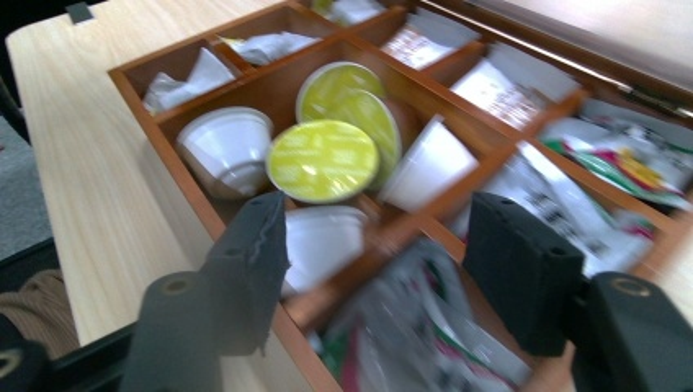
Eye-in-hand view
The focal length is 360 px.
For this photo, is the point at (420,244) or the point at (260,320) closer to the camera?
The point at (260,320)

Farther one, the point at (340,74) or the point at (344,20)?
The point at (344,20)

Depth to the point at (450,172), please.
Approximately 159 millimetres

Is it the case that the point at (670,351) lies farther from the camera than the point at (285,159)?
No

Please estimate how far the point at (340,74) lies from the point at (344,20).
Approximately 69 millimetres

Any idea how far the point at (420,244) is from the point at (450,172)?
Approximately 47 millimetres

